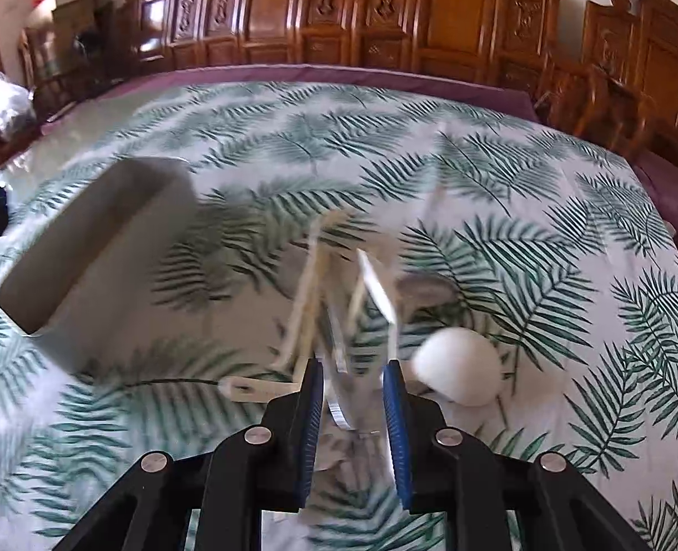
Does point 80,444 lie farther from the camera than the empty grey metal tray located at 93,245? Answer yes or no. No
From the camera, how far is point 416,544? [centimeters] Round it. 13 cm
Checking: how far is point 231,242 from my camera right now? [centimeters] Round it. 28 cm
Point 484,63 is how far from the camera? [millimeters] 917 mm
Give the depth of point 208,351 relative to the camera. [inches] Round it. 8 in
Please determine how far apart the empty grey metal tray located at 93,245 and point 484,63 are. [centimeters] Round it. 119 cm
